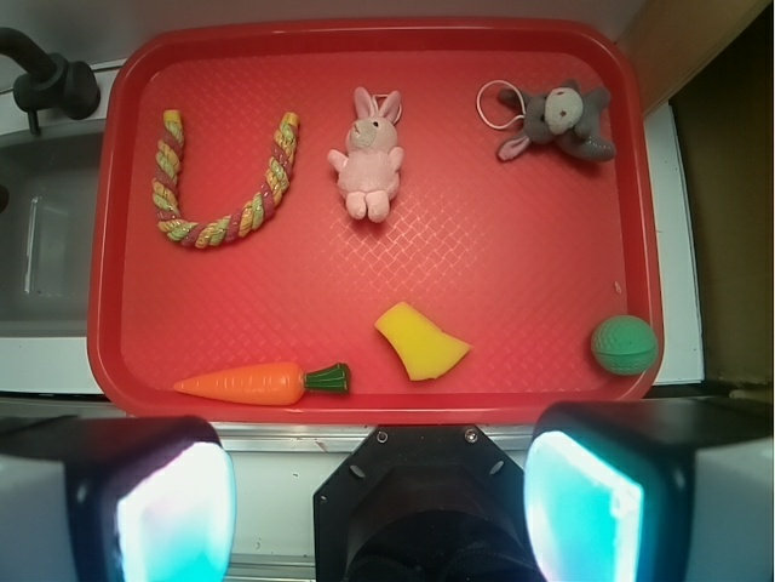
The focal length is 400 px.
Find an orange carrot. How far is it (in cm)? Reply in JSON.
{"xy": [259, 383], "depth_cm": 25.9}
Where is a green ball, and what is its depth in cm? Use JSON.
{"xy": [624, 343], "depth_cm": 24.9}
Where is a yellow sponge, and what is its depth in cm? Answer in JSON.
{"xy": [419, 341], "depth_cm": 25.9}
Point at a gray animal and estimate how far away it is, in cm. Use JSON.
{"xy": [560, 124], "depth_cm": 26.1}
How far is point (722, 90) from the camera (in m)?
0.254
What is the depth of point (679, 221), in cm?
30.0
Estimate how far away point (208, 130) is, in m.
0.299
